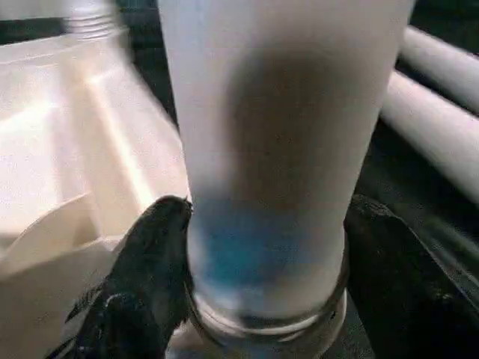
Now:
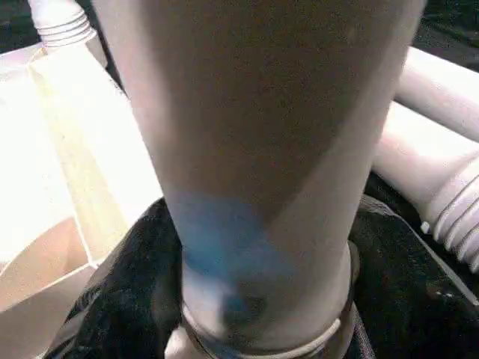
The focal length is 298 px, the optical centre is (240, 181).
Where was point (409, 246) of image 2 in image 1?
on the gripper
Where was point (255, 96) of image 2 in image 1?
moved
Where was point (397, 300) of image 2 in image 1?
on the gripper
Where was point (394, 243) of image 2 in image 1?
on the gripper
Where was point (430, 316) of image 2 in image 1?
on the gripper
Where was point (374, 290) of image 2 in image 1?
on the gripper
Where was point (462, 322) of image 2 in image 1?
on the gripper
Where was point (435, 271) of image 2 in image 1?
on the gripper
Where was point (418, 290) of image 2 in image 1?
on the gripper
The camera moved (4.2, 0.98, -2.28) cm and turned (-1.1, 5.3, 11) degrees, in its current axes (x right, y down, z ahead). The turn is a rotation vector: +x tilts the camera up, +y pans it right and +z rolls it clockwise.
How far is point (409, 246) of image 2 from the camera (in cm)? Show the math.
Match in image 1: it moves with the camera, so can't triangulate
Depth by eye ≈ 7.1 cm
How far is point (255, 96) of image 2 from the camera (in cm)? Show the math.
Match in image 1: it moved, so can't triangulate
Depth by eye ≈ 3.9 cm
